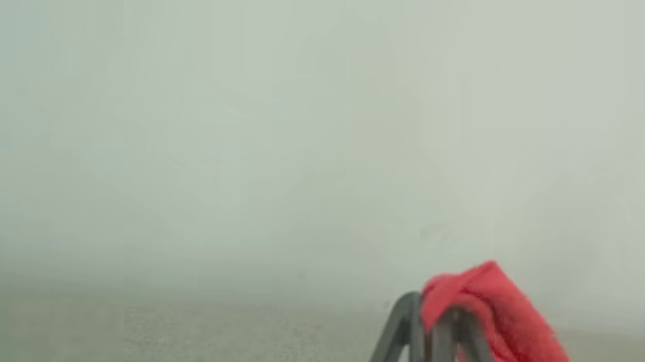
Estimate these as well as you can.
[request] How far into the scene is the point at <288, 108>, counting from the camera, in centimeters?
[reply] Approximately 46.8 cm
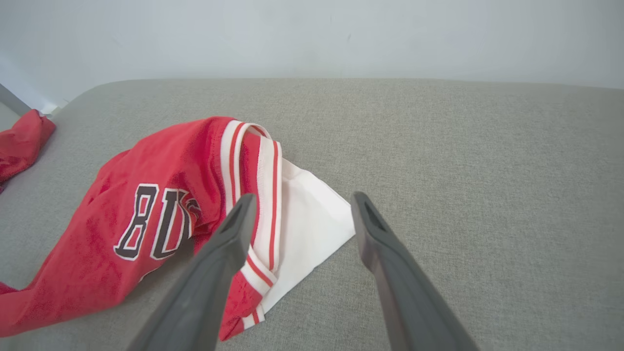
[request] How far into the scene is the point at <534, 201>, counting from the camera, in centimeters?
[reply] Approximately 21.2 cm
